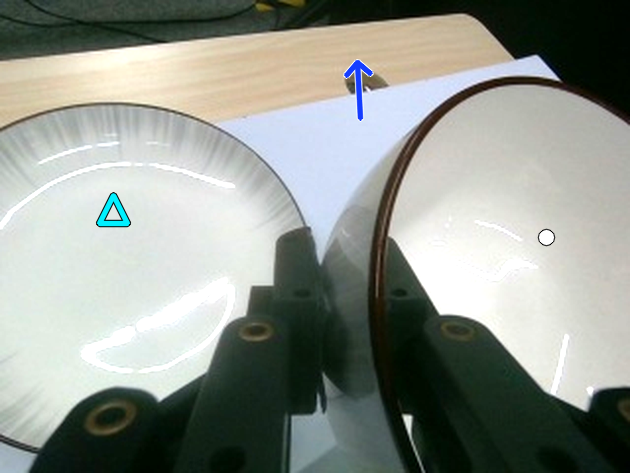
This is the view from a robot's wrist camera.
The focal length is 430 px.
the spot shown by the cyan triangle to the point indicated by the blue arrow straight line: 29cm
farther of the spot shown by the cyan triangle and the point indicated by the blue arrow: The point indicated by the blue arrow
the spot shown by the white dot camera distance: 12cm
